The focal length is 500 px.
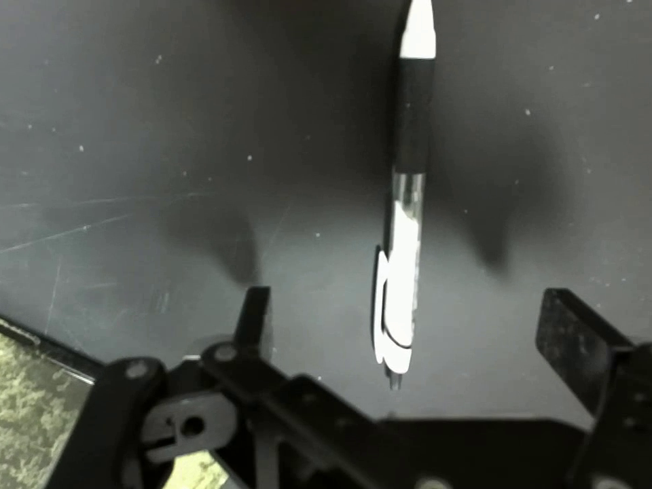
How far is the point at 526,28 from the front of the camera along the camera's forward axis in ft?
0.53

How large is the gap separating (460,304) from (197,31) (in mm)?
133

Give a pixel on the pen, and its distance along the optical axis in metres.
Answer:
[413,135], 0.159 metres

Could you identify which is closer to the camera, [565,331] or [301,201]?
[565,331]

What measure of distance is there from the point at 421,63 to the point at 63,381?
6.36 inches

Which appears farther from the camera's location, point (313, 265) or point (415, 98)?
point (313, 265)

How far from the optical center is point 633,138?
17.8 cm

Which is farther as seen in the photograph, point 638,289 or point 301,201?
point 638,289

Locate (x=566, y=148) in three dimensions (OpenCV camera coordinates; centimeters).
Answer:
(8.4, -3.3, 17.6)

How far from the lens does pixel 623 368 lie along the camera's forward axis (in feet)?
0.34

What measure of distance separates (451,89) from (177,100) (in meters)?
0.09

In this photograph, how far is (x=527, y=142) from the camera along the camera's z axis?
173 mm

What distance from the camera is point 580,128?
0.571 ft

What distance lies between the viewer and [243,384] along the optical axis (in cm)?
10.3

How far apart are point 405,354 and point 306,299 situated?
4.3cm

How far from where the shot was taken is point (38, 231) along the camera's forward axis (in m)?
0.16

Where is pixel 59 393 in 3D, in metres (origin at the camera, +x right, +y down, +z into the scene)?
(-0.095, 0.053, 0.176)

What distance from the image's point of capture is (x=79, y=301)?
0.571 feet
